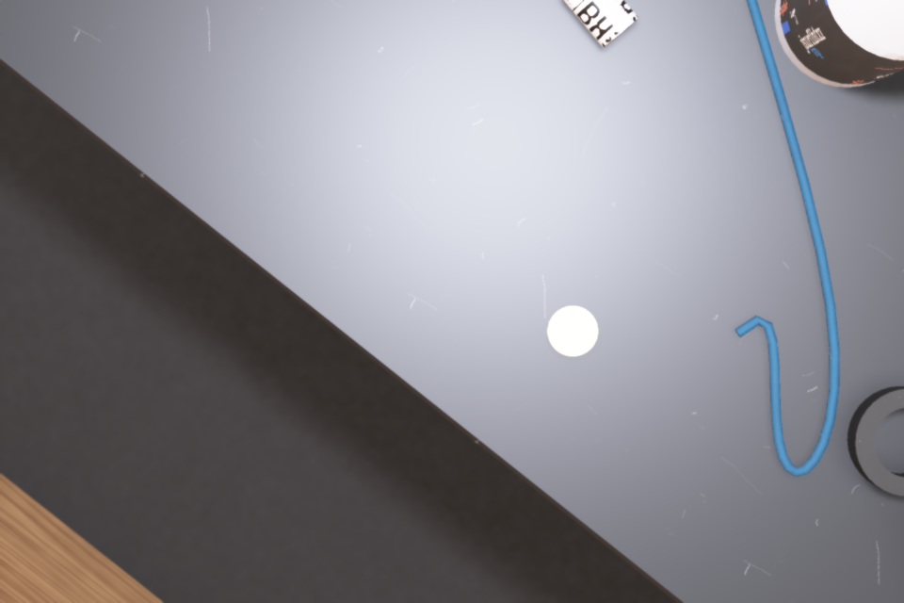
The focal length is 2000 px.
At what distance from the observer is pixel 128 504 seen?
1.645 meters

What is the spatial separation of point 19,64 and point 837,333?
398mm

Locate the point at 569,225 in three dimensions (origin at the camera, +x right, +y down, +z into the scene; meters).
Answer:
(0.054, -0.035, 0.926)

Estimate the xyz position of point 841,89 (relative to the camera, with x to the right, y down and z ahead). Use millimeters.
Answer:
(180, -98, 925)

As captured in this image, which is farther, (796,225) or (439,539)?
(439,539)

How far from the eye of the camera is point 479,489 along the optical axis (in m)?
1.645

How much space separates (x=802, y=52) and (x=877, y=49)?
10.1 centimetres

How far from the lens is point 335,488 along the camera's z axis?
1.645m

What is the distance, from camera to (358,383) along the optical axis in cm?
164.3

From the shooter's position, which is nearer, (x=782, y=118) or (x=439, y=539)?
(x=782, y=118)

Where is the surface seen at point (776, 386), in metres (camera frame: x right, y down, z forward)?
(0.150, 0.039, 0.923)

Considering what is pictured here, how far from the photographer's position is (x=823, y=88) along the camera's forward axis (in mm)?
925

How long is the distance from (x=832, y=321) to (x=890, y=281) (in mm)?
34

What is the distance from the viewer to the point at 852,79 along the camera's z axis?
2.916 ft

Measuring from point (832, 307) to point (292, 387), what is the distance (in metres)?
0.787

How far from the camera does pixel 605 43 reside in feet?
2.983

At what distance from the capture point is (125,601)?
156.6cm

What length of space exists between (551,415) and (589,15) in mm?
185

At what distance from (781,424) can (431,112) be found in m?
0.217

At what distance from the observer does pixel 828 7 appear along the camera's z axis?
2.638ft
